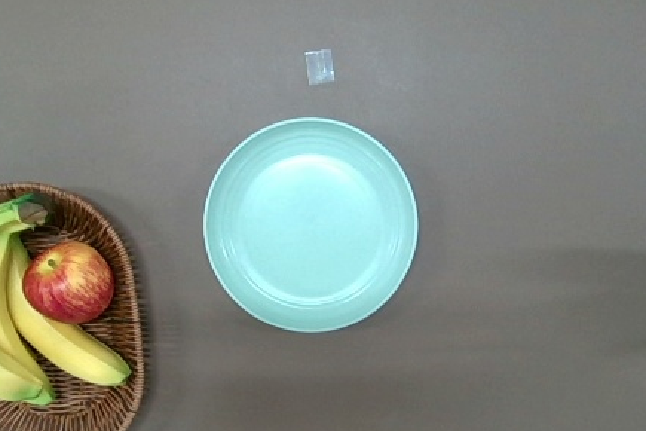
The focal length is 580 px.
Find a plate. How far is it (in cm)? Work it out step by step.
Pixel: (311, 226)
Endpoints: (202, 225), (419, 225)
Apparent span = 419 - 202 = 217 px
Physical span ≈ 19.9 cm
Depth = focal length * physical span / apparent span = 580 * 19.9 / 217 = 53.2 cm
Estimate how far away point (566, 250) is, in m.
0.54
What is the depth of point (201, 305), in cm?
57.2
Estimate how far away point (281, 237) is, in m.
0.55
